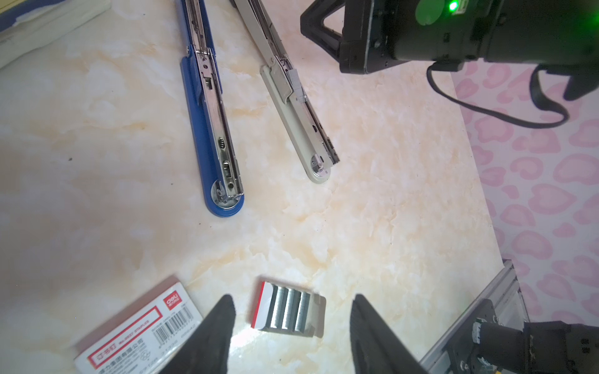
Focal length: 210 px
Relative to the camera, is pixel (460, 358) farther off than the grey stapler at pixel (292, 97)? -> yes
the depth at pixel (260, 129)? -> Its depth is about 0.245 m.
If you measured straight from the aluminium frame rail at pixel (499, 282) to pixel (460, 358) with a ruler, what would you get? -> Just about 0.272 m.
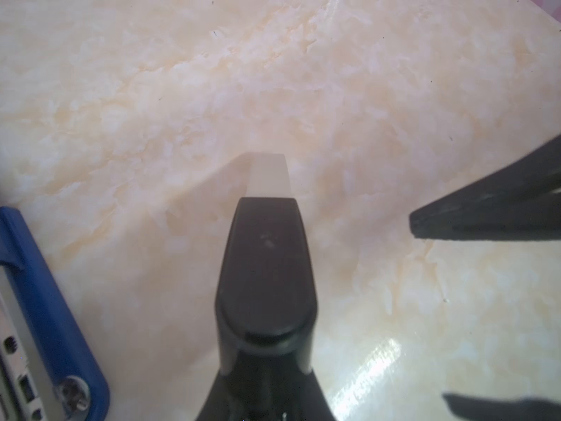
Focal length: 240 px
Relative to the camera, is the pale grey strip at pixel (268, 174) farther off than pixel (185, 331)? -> yes
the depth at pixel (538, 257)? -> Its depth is about 0.227 m.
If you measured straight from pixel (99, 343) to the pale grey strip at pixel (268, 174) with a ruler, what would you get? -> Just about 0.163 m.
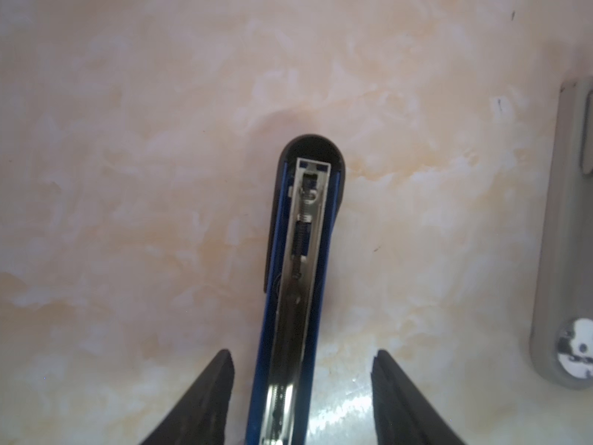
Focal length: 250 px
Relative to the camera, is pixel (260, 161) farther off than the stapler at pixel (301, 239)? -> yes
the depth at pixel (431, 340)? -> Its depth is about 0.128 m.
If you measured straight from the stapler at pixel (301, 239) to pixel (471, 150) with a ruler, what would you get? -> Just about 0.107 m.
